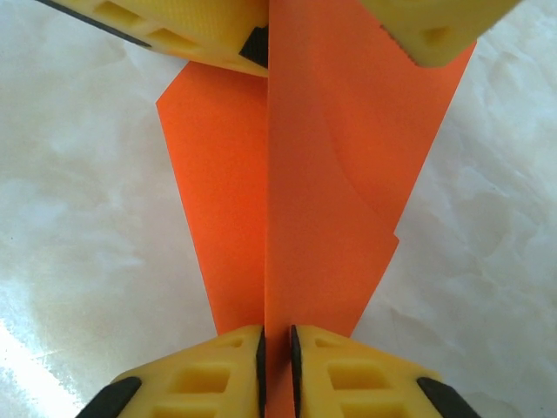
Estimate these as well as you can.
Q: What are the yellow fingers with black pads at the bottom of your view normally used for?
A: They are used for gripping and holding objects.
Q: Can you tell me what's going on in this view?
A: My yellow gripper fingers are at a folded piece of orange paper on a pale, marbled surface, with more yellow gripper-like parts at the top.
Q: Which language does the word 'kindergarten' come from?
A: German
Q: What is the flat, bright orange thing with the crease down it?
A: A folded piece of paper
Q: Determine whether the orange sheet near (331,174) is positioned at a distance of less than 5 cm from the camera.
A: No.
